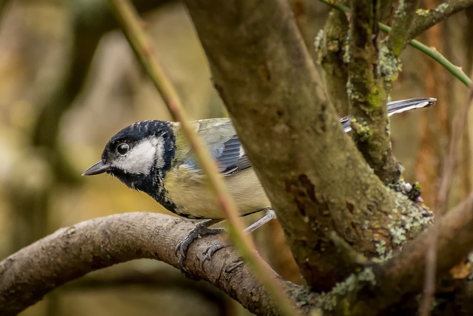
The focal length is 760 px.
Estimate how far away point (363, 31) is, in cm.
21.0
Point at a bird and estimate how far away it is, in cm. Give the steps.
Position in the image: (184, 176)
Opposite edges: (82, 174), (434, 103)
Apparent size = sqrt((434 - 82)^2 + (174 - 103)^2) = 359 px
Actual size ≈ 13.6 cm
Distance = focal length * actual size / apparent size = 760 * 13.6 / 359 = 28.8 cm
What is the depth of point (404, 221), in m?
0.20
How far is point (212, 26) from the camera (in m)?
0.17
